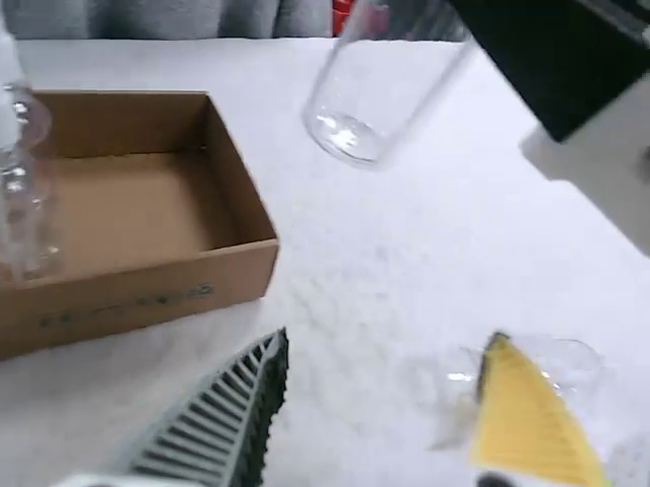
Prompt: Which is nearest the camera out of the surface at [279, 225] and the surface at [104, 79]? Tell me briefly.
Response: Closer: the surface at [279, 225]

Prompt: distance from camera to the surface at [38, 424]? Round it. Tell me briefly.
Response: Roughly 9 inches from the viewpoint.

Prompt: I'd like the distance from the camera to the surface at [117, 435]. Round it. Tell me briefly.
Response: Maybe 9 inches.

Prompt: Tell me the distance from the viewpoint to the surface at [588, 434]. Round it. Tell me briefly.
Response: I'd estimate 11 inches.

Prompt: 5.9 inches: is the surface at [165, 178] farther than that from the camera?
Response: yes

